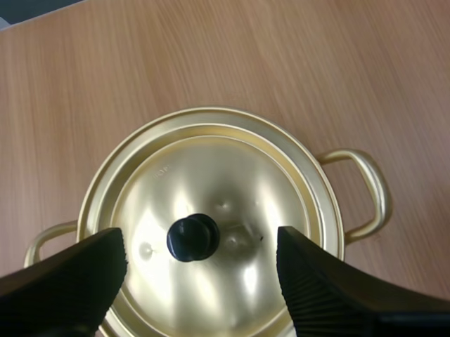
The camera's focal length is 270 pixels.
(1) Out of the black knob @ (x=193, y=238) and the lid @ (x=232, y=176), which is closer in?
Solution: The black knob.
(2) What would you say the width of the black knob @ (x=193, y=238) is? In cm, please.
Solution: 3.0cm.
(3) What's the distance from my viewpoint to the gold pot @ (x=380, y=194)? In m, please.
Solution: 0.143m.
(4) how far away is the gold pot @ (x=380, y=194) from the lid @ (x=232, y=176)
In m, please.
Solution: 0.087m.
